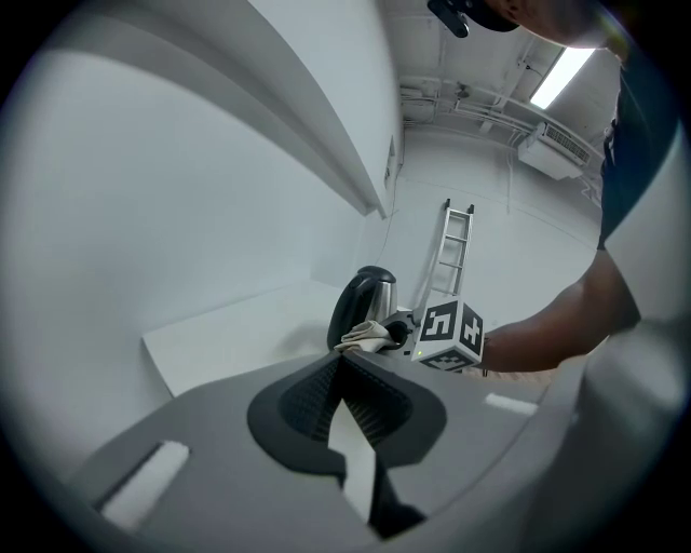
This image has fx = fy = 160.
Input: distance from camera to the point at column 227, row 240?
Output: 0.40 meters
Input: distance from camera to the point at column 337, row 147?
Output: 0.64 meters
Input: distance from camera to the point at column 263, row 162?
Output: 0.42 meters
